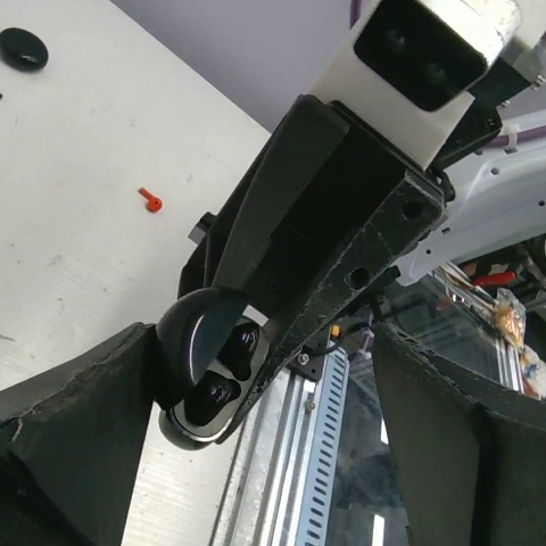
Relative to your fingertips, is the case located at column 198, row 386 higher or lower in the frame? In the frame, the case located at column 198, row 386 appears lower than the fingertips.
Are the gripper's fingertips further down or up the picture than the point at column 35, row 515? The gripper's fingertips are further up in the picture.
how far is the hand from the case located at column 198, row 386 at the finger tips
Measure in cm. The gap is 3 cm.
